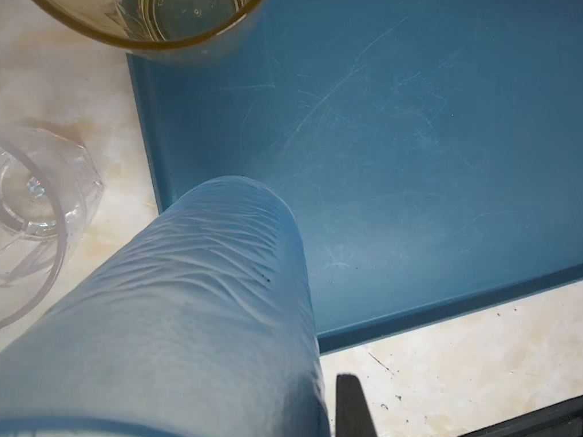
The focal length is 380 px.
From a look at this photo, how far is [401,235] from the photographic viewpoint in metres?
0.29

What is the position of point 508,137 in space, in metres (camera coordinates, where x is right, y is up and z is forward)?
(0.171, 0.060, 0.289)

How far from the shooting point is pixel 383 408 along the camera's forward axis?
0.33 meters

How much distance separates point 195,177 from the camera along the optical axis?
25.4 cm

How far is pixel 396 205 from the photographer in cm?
28.5

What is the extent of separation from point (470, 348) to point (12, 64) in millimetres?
384

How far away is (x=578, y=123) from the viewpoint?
0.978 feet

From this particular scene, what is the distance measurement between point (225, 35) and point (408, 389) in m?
0.32

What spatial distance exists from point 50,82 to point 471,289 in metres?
0.33

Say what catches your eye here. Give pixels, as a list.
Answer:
- frosted bluish glass (178, 332)

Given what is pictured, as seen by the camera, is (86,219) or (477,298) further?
(477,298)

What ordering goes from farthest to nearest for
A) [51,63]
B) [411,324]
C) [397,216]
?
[411,324]
[397,216]
[51,63]

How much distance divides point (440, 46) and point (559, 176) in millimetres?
152

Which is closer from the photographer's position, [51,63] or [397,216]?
[51,63]

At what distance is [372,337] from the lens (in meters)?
0.30

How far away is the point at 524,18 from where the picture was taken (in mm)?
267

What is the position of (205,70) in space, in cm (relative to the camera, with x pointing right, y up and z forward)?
(-5.3, 8.7, 23.8)

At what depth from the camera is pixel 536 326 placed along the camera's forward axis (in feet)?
1.13
